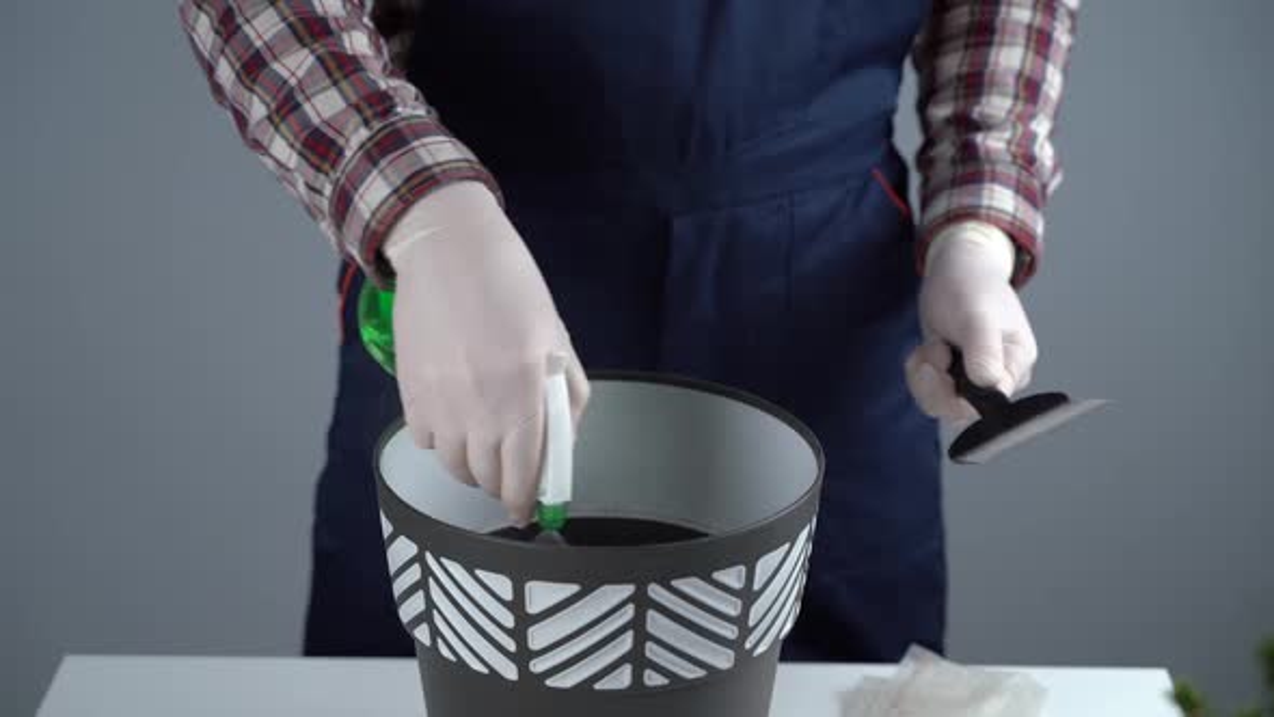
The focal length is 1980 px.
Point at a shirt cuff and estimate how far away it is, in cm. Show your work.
Position in the image: (396, 184)
Opposite edges: (340, 242), (445, 130)
Size in pixels = sqrt((445 - 340)^2 + (242 - 130)^2) = 154 px
Physical size ≈ 8.7 cm
Depth = focal length * physical size / size in pixels = 1980 * 8.7 / 154 = 111.9 cm
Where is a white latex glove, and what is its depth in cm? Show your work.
Position in the image: (476, 342)
Opposite edges: (445, 191), (519, 523)
Size in pixels = sqrt((519 - 445)^2 + (523 - 191)^2) = 340 px
Physical size ≈ 18.5 cm
Depth = focal length * physical size / size in pixels = 1980 * 18.5 / 340 = 107.7 cm
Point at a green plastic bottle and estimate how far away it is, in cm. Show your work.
Position in the image: (387, 361)
Opposite edges: (359, 292), (560, 530)
Size in pixels = sqrt((560 - 359)^2 + (530 - 292)^2) = 312 px
Physical size ≈ 19.9 cm
Depth = focal length * physical size / size in pixels = 1980 * 19.9 / 312 = 126.3 cm
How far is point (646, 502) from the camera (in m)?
1.104
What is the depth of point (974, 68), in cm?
140.9
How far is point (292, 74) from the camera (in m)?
1.130
